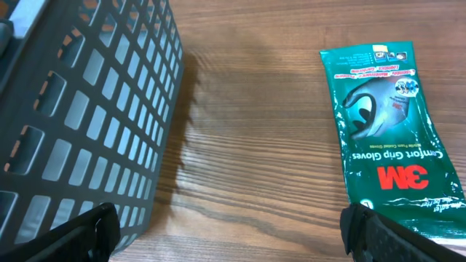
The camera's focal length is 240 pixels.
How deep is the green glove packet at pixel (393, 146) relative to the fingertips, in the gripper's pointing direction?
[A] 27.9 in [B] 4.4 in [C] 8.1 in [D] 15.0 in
[C] 8.1 in
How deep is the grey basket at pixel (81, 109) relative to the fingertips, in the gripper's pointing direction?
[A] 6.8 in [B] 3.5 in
[B] 3.5 in
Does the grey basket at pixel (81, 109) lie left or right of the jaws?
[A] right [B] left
[B] left
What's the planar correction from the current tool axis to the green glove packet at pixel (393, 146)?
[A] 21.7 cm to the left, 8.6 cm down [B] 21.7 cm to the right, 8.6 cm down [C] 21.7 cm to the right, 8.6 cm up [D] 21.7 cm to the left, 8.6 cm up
[B] 21.7 cm to the right, 8.6 cm down
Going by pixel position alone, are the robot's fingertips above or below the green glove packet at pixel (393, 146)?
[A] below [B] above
[A] below
